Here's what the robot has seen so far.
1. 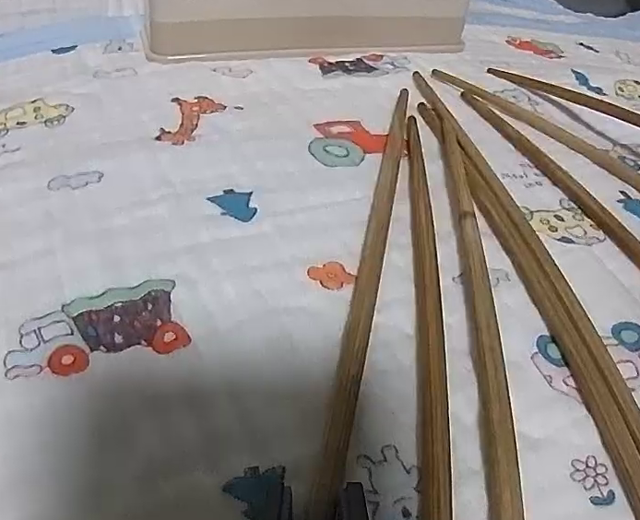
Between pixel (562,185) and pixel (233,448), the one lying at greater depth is pixel (562,185).
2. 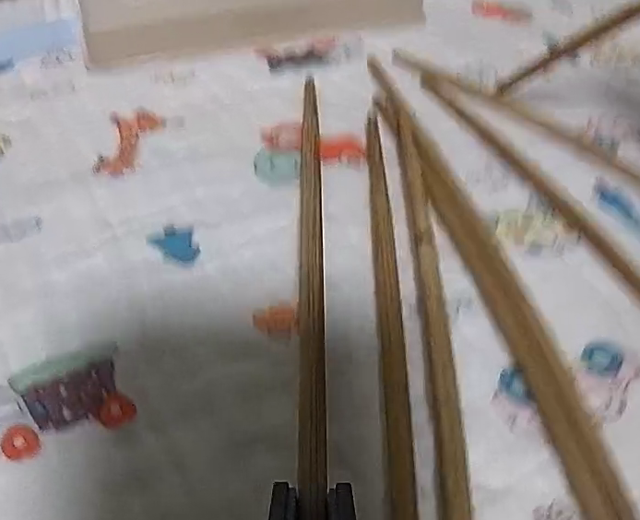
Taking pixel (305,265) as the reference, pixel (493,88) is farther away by 0.08 metres.
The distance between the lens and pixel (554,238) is 0.20 metres.
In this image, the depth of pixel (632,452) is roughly 0.14 metres.
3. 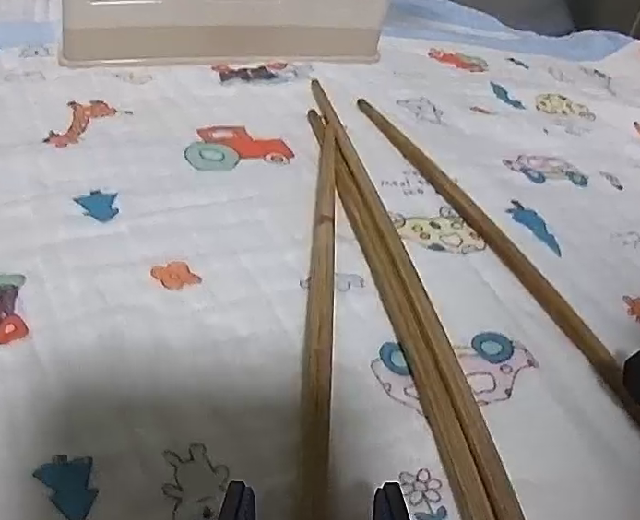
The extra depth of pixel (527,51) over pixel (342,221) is 0.25 metres.
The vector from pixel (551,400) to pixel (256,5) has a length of 0.25 metres.
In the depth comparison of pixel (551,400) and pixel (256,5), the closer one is pixel (551,400).
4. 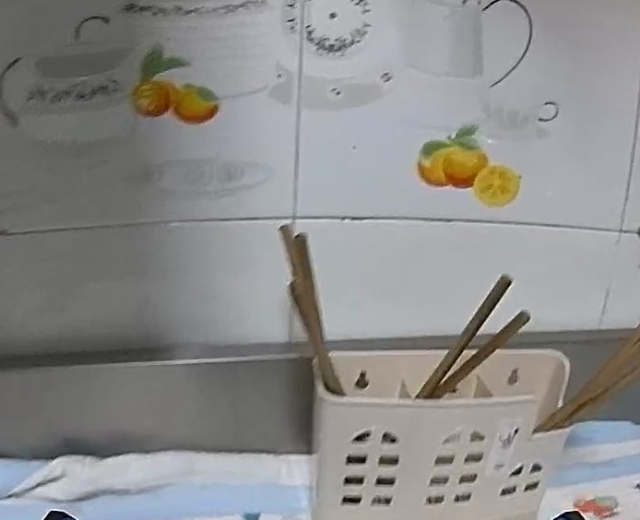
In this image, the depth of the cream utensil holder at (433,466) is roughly 0.37 metres.
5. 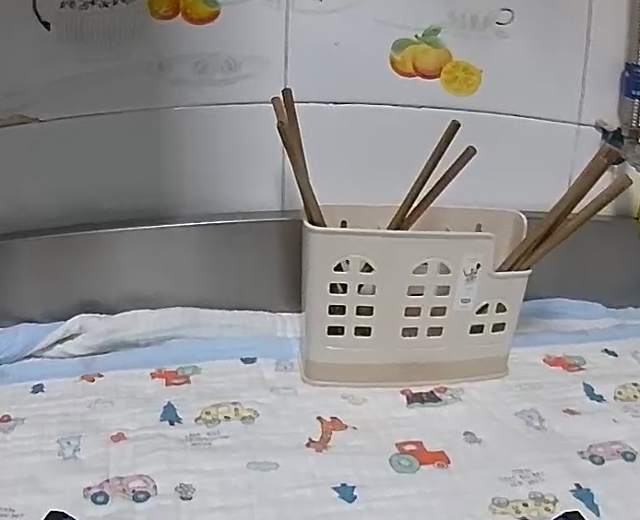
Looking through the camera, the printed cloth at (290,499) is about 0.35 metres away.
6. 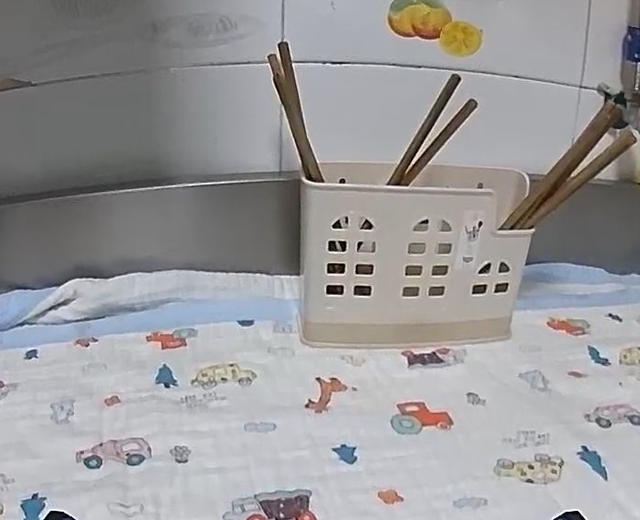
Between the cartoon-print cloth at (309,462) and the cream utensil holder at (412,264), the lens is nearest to the cartoon-print cloth.
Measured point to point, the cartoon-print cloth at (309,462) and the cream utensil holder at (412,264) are 0.18 metres apart.
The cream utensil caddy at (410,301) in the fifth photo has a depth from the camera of 0.45 metres.
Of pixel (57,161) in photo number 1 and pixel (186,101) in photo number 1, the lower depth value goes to pixel (57,161) in photo number 1.
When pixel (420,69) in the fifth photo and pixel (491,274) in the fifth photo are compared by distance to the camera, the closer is pixel (491,274) in the fifth photo.
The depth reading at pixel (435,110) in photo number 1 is 0.26 metres.
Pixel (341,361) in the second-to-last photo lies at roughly 0.48 metres from the camera.
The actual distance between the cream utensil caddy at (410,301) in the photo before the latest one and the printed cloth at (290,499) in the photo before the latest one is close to 0.19 metres.
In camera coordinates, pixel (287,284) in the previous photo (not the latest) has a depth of 0.56 metres.
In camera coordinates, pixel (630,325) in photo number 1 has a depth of 0.18 metres.
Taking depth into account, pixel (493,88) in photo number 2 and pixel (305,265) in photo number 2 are 0.15 metres apart.
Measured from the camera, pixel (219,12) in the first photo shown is 0.27 metres away.
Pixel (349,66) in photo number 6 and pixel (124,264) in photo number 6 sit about 0.29 metres from each other.
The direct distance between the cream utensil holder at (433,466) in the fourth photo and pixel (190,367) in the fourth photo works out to 0.21 metres.
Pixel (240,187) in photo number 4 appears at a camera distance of 0.44 metres.
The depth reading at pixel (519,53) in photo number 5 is 0.55 metres.
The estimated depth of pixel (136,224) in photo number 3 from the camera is 0.19 metres.
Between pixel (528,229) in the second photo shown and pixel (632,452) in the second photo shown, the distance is 0.09 metres.
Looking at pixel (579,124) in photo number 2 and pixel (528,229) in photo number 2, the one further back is pixel (579,124) in photo number 2.
